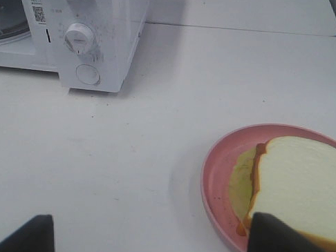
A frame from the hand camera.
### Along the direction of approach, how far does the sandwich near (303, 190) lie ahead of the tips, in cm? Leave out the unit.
22

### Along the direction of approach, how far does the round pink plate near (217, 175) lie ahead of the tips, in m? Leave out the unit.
0.28

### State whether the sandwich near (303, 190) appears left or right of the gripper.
right

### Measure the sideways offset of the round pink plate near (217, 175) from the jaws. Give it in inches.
3 right

